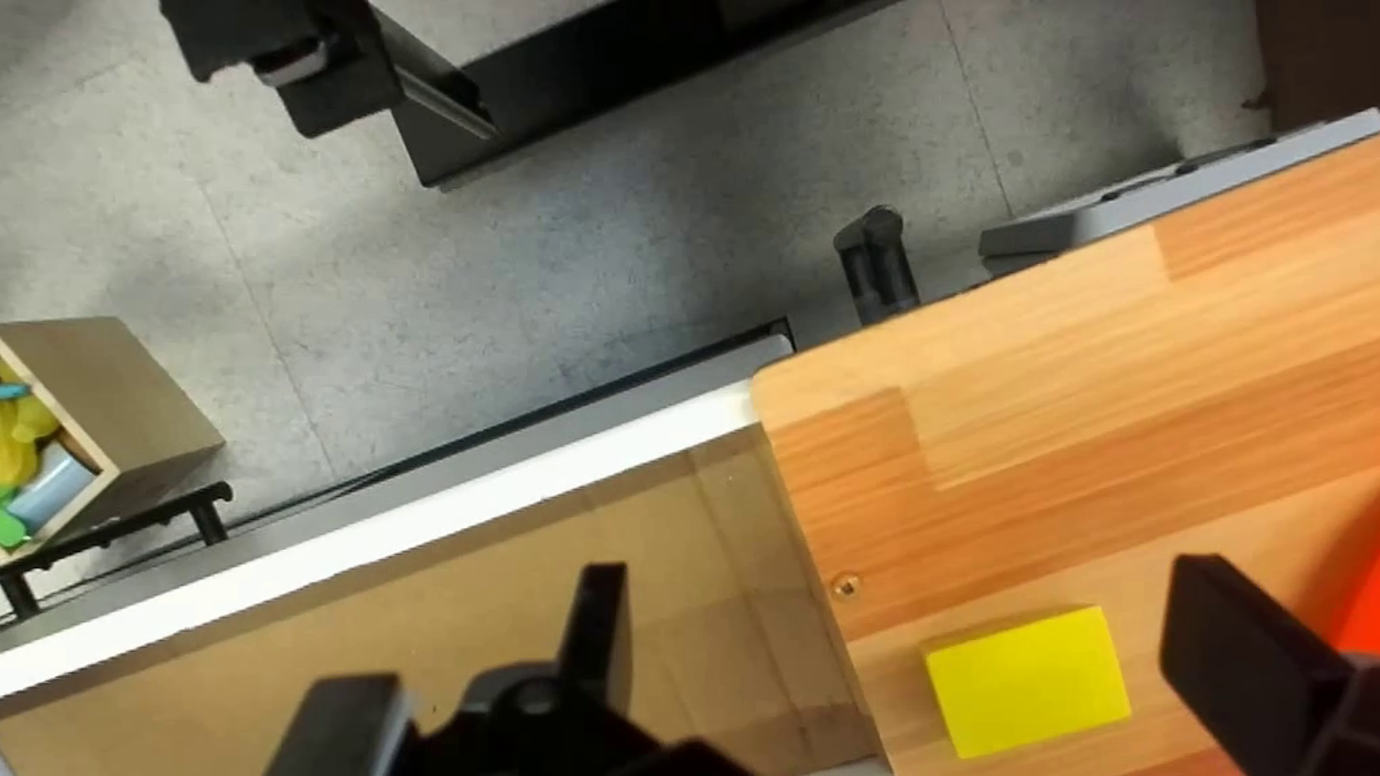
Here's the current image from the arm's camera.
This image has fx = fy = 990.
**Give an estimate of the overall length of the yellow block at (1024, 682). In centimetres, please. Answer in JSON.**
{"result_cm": 4.9}

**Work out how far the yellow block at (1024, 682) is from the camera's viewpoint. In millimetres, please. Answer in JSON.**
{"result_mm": 269}

